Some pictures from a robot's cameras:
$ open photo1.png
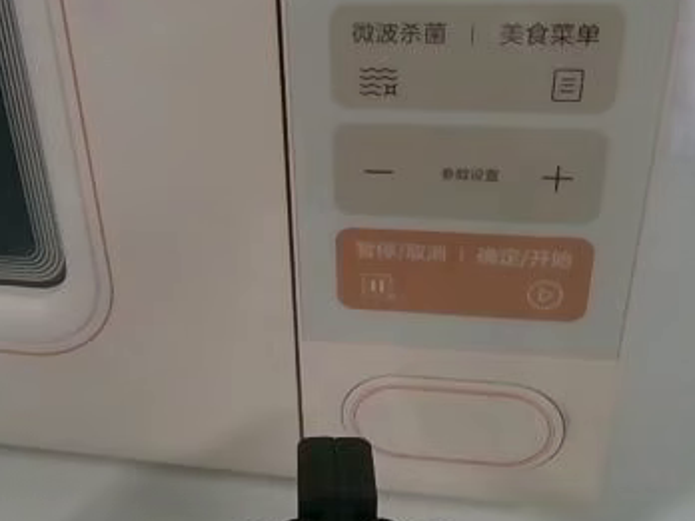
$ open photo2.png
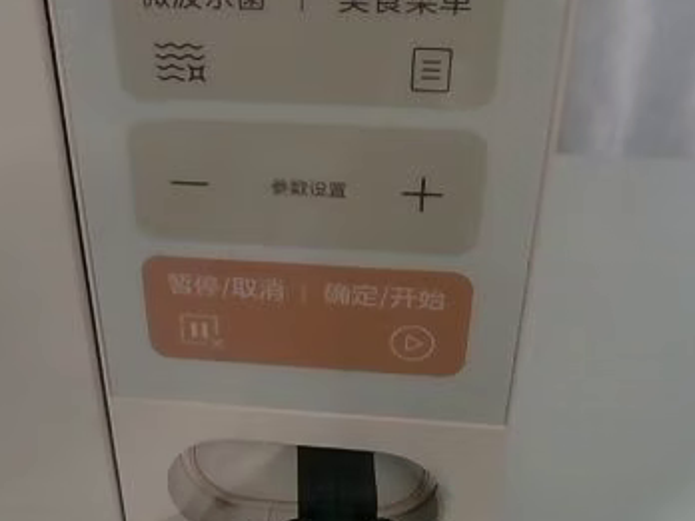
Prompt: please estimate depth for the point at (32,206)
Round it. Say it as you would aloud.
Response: Fourteen centimetres.

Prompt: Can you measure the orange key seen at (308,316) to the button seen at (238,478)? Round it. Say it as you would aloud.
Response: Five centimetres.

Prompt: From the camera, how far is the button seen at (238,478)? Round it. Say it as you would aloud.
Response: Seventeen centimetres.

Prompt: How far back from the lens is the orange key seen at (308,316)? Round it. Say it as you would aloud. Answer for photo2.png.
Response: Fourteen centimetres.

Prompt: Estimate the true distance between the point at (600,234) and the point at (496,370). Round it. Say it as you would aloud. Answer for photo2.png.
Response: Twenty-one centimetres.

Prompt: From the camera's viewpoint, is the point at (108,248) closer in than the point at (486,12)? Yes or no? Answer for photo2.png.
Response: No.

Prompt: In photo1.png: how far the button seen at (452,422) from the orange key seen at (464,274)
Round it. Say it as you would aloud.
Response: Five centimetres.

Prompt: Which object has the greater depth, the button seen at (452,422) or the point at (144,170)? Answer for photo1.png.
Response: The button seen at (452,422).

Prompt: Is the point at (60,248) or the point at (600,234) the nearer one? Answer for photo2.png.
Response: The point at (60,248).

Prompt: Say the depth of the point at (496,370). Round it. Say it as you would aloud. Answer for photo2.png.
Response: Fifteen centimetres.

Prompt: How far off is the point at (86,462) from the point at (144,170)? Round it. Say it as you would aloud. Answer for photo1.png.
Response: Twelve centimetres.

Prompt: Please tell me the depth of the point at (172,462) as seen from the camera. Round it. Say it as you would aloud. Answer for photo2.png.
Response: Seventeen centimetres.

